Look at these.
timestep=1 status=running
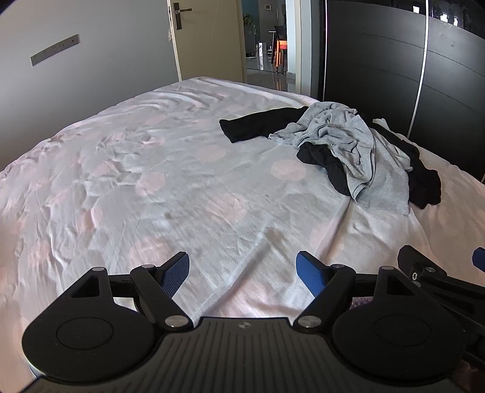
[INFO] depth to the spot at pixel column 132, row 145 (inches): 22.6
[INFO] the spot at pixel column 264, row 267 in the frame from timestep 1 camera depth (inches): 11.4
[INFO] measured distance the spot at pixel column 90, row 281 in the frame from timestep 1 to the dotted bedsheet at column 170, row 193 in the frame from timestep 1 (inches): 13.5
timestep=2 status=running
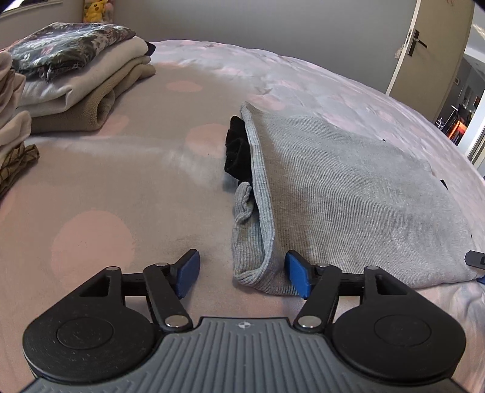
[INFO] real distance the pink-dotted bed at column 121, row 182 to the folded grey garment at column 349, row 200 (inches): 8.6
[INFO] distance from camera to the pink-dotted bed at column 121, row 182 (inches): 7.4
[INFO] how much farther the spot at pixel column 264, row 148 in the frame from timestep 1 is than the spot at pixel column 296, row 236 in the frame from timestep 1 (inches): 7.4
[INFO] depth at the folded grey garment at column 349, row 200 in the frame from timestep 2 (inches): 8.2
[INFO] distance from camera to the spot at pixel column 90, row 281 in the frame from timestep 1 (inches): 3.2
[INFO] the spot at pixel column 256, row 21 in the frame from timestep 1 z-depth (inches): 163.1
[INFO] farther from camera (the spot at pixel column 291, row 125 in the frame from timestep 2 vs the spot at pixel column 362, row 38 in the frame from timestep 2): spot at pixel column 362, row 38 in the frame from timestep 2
